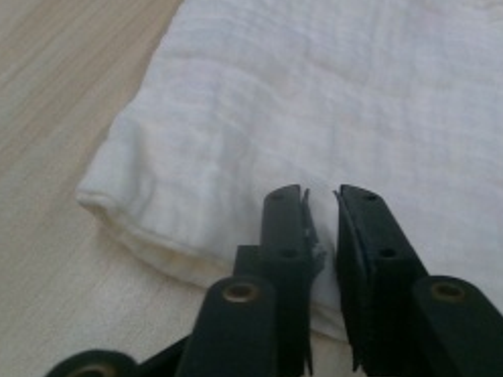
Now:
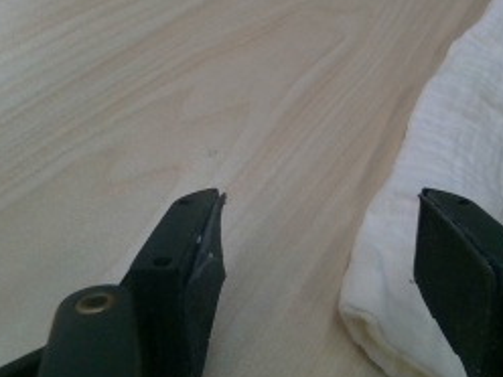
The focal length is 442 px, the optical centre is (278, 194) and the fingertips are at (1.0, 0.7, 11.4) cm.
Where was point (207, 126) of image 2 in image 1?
out of view
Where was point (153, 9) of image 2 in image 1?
out of view
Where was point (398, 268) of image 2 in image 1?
[164, 141]
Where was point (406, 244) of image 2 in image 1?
[174, 111]
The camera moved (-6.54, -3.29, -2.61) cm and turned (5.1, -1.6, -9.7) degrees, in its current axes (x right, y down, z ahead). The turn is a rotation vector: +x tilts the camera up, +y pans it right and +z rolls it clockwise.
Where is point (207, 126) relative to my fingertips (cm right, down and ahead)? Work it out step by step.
In image 1: out of view, so can't triangulate
Estimated depth ≈ 17.0 cm
Right of the camera = (x - centre x) · depth / focal length = (207 - 278) · 17.0 / 442 = -2.7 cm
Down from the camera = (y - centre y) · depth / focal length = (126 - 194) · 17.0 / 442 = -2.6 cm
From the fingertips = (right, down, depth) - fingertips = (-2.7, -2.6, 17.0) - (1.0, 0.7, 11.4) = (-3.7, -3.3, 5.6) cm
Would closing now pinch that exact spot? no
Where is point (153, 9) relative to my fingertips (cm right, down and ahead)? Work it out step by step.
In image 1: out of view, so can't triangulate
Estimated depth ≈ 19.6 cm
Right of the camera = (x - centre x) · depth / focal length = (153 - 278) · 19.6 / 442 = -5.5 cm
Down from the camera = (y - centre y) · depth / focal length = (9 - 194) · 19.6 / 442 = -8.2 cm
From the fingertips = (right, down, depth) - fingertips = (-5.5, -8.2, 19.6) - (1.0, 0.7, 11.4) = (-6.5, -8.9, 8.2) cm
Would closing now pinch that exact spot? no
